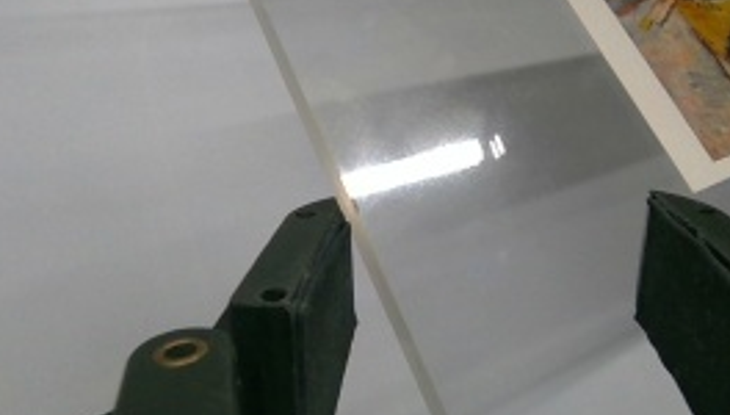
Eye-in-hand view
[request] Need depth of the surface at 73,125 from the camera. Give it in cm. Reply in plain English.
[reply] The camera is separated from the surface at 73,125 by 19.3cm.
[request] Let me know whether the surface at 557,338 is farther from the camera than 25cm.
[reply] no
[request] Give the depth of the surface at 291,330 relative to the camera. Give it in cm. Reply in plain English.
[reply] In camera coordinates, the surface at 291,330 has a depth of 7.3cm.
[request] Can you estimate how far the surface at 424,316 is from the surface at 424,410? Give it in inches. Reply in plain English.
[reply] As the crow flies, the surface at 424,410 to the surface at 424,316 is 1.0in.
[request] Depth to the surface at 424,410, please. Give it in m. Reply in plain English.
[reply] The surface at 424,410 has a depth from the camera of 0.151m.
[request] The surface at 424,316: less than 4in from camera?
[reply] no
